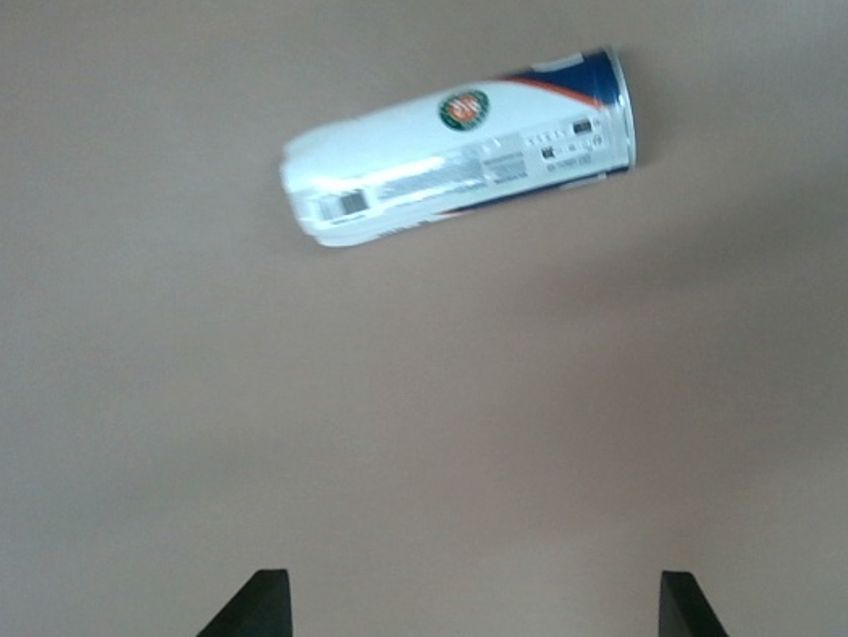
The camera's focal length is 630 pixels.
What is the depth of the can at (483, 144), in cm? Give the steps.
Real size ≈ 20.9 cm
Edges: (288, 197), (632, 105)
Size in the image = √((632 − 288)² + (197 − 105)²) = 356 px
Depth = focal length × real size / size in the image = 630 × 20.9 / 356 = 37.0 cm
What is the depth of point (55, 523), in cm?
53.4
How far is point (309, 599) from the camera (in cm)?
56.2
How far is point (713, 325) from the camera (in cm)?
47.6
